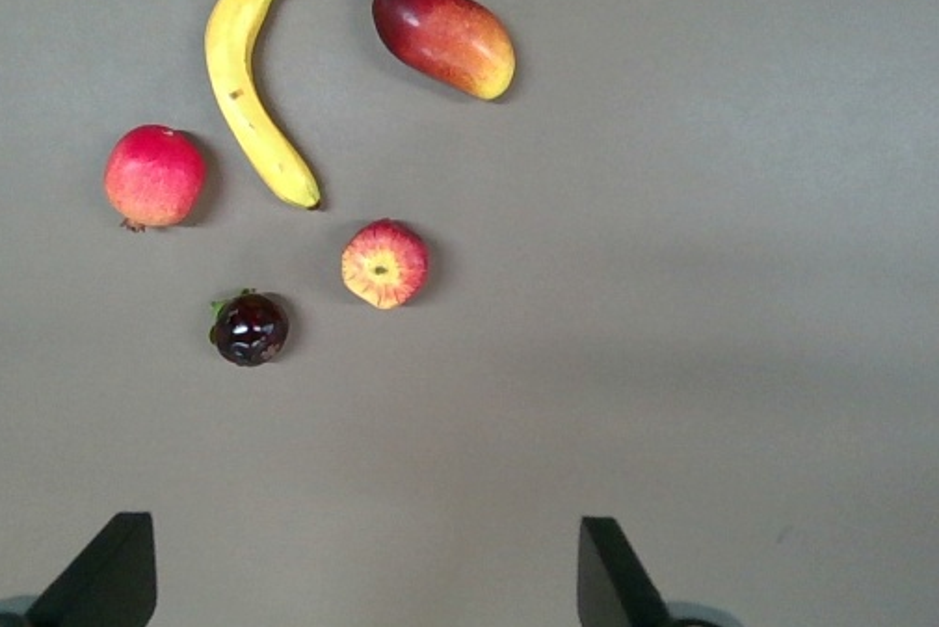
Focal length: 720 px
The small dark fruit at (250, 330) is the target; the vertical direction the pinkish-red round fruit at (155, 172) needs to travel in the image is down.
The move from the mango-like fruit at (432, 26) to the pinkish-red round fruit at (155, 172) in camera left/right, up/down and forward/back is 8 in left, 4 in down and 1 in forward.
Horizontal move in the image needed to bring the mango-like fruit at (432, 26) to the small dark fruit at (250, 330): left.
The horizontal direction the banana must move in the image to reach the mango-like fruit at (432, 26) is right.
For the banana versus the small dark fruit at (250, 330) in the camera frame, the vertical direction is up.
